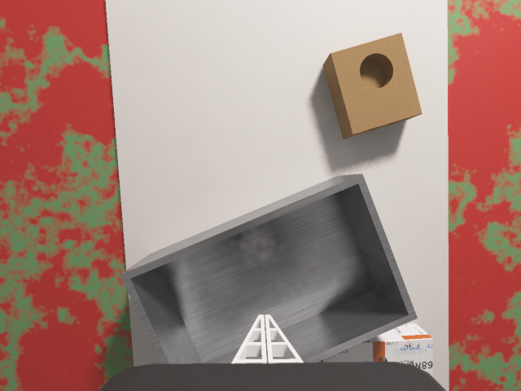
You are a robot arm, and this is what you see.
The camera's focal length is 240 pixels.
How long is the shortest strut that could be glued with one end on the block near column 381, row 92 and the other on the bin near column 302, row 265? 34mm.
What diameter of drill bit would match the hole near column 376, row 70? 28mm.
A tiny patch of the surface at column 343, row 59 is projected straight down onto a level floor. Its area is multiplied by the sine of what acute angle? 90°.
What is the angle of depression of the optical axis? 86°.
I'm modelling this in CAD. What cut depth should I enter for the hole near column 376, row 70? 10mm.
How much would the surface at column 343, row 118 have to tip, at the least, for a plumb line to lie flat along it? 1°.
